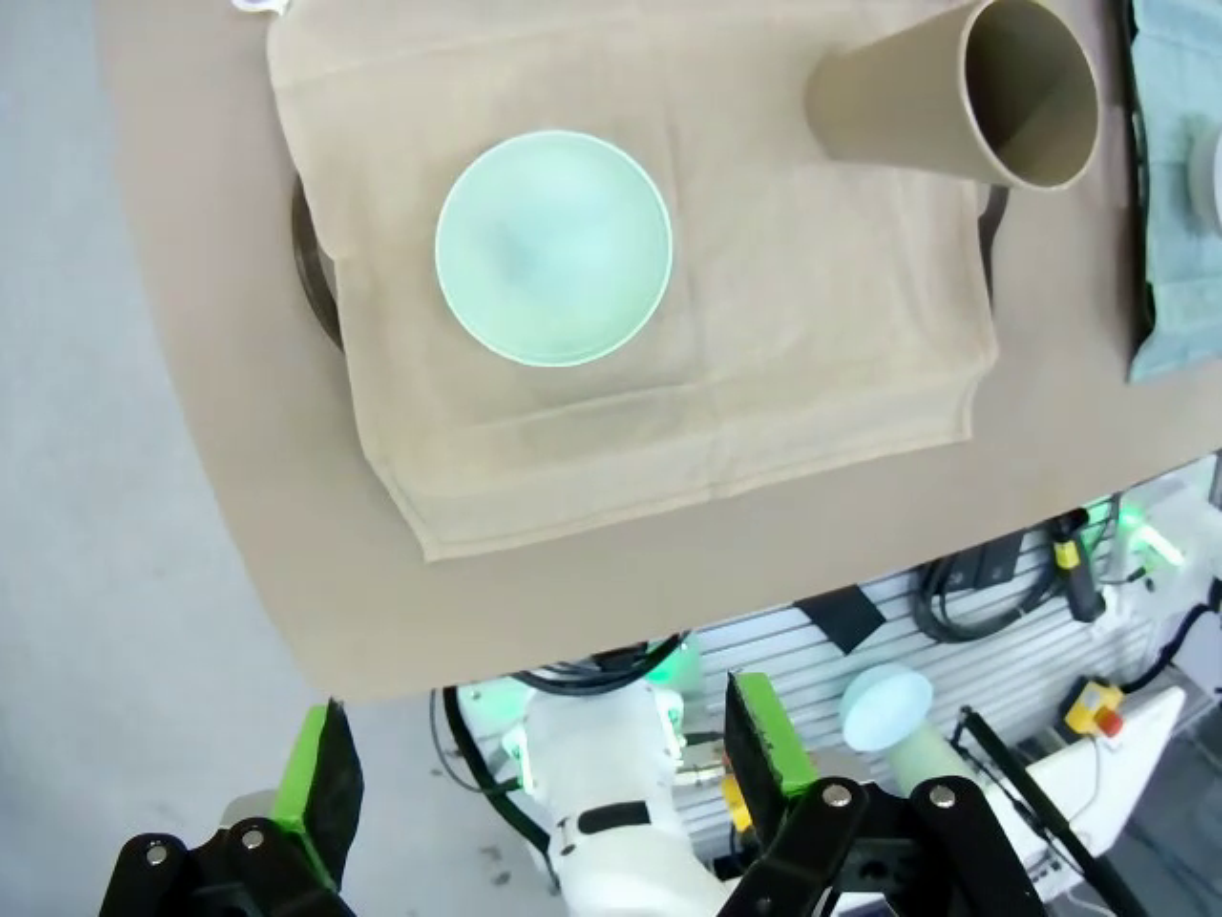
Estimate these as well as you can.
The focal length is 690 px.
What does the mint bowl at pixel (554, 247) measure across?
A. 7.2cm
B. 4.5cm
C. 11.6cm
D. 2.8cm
C. 11.6cm
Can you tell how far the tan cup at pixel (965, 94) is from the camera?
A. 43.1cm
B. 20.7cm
B. 20.7cm
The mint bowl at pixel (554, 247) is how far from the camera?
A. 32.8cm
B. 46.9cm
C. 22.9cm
A. 32.8cm
